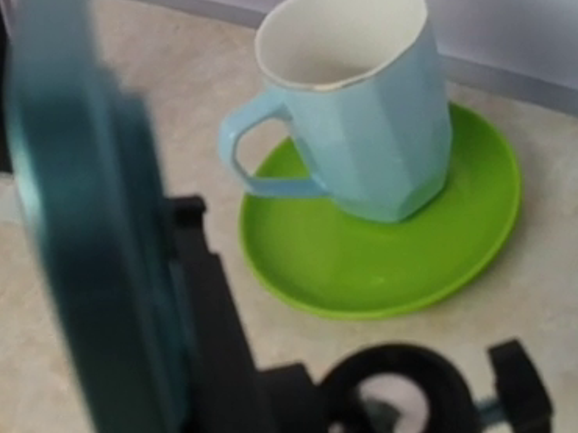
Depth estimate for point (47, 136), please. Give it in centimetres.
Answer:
6.3
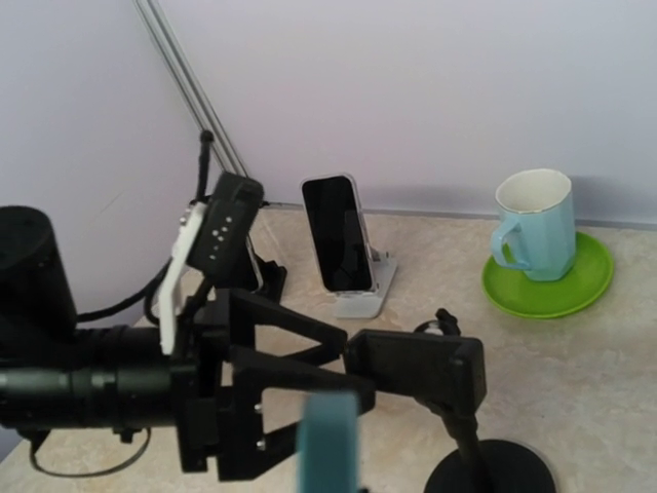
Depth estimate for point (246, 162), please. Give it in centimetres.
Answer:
102.3
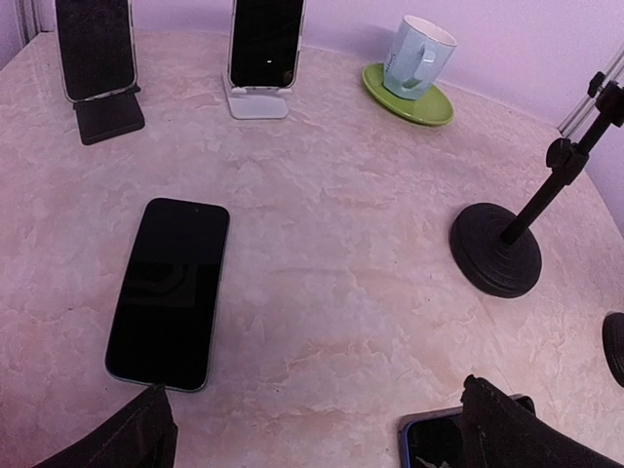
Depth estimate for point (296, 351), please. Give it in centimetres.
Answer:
23.5
